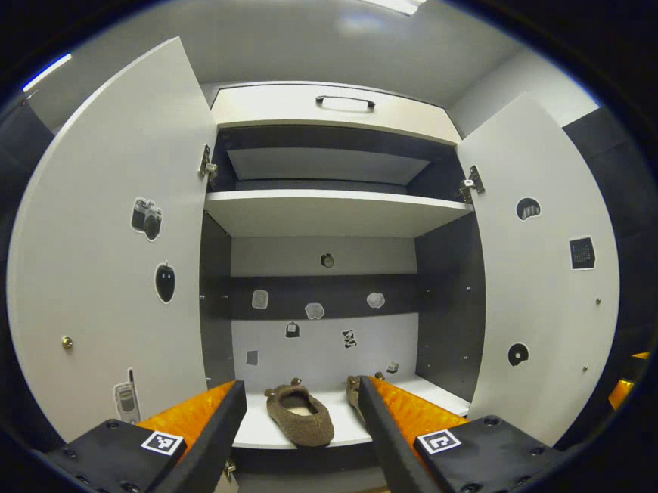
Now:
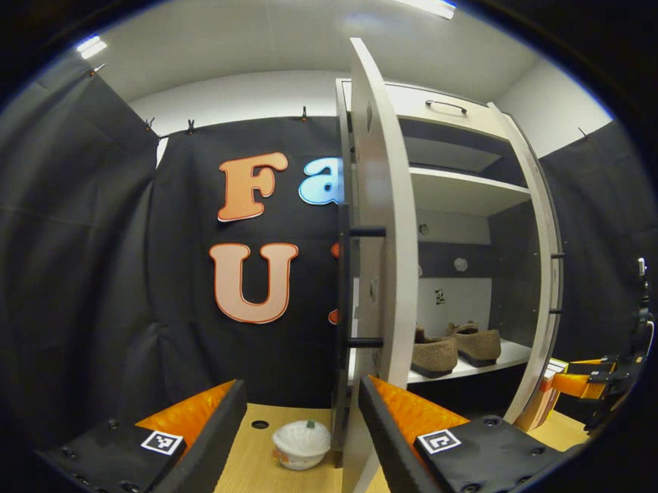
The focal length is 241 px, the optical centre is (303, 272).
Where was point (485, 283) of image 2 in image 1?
[410, 319]
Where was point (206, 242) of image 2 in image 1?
hidden
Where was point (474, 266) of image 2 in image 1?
[394, 300]
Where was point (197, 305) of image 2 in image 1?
hidden
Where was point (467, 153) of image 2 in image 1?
[383, 161]
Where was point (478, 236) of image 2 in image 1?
[401, 263]
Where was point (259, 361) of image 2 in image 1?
hidden
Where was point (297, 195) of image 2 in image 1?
hidden
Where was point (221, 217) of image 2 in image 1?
hidden
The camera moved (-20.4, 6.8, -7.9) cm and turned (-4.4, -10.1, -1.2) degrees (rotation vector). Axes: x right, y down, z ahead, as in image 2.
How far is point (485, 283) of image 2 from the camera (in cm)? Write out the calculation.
Match in image 1: (410, 319)
Lens distortion: too large to triangulate
Depth by eye: about 63.4 cm
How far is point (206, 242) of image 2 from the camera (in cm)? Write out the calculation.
Match in image 1: hidden, so can't triangulate
Depth by eye: about 84.3 cm
